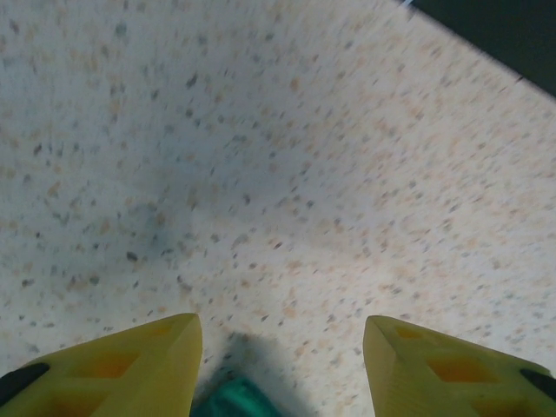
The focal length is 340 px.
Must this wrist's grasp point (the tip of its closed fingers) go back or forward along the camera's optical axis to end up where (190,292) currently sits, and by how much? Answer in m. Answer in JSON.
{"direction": "forward", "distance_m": 0.025}

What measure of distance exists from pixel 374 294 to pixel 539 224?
0.372 feet

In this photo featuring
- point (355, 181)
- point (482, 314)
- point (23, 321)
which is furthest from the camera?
point (482, 314)

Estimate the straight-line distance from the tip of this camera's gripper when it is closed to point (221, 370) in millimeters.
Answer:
42

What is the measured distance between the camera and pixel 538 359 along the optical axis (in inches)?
6.98

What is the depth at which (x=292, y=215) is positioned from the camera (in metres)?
0.13

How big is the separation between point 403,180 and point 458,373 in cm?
9.7

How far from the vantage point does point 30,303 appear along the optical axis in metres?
0.10

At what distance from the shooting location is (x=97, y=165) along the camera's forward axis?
11.1 cm

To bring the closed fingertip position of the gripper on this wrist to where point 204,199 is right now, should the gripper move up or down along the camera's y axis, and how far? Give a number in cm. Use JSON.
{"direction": "up", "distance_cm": 3.7}

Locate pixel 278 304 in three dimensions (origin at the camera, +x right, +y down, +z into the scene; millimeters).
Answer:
(0, 37, 129)

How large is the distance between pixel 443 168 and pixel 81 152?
15.3 cm

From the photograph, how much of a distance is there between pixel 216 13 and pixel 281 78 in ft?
0.11

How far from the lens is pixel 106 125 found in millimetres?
113

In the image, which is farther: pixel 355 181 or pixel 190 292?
pixel 355 181

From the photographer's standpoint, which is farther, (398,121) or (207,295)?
(398,121)

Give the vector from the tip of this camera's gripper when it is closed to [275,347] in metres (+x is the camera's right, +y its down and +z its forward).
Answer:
(-0.002, 0.019, 0.034)

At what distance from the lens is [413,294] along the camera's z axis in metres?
0.15

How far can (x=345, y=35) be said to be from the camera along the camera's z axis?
0.15 metres

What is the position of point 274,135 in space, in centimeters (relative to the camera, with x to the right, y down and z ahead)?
(-0.1, -2.8, 13.3)

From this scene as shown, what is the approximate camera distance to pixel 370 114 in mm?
149

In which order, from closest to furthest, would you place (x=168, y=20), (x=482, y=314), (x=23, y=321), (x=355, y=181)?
(x=23, y=321) → (x=168, y=20) → (x=355, y=181) → (x=482, y=314)

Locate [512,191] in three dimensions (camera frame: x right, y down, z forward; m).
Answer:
(0.125, -0.009, 0.178)

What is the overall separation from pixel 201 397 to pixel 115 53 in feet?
0.40

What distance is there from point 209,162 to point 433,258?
110 mm

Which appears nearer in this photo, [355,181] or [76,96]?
[76,96]

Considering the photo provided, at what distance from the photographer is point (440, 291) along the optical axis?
0.16 metres
